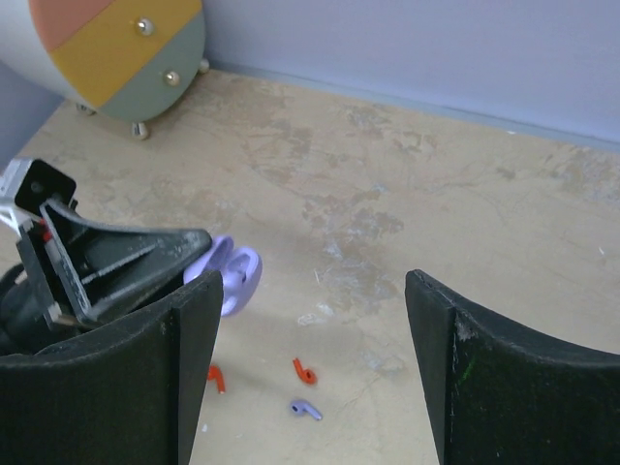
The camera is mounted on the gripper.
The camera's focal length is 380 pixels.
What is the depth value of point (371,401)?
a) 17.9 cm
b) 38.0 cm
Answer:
b) 38.0 cm
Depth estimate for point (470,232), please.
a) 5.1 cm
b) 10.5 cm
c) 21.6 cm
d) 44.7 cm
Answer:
d) 44.7 cm
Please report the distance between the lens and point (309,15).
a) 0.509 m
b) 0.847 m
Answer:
a) 0.509 m
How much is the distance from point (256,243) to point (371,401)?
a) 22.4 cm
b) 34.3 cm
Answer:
a) 22.4 cm
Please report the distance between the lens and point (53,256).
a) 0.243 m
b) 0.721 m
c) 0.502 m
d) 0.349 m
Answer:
a) 0.243 m
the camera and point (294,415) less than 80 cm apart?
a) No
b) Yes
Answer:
b) Yes
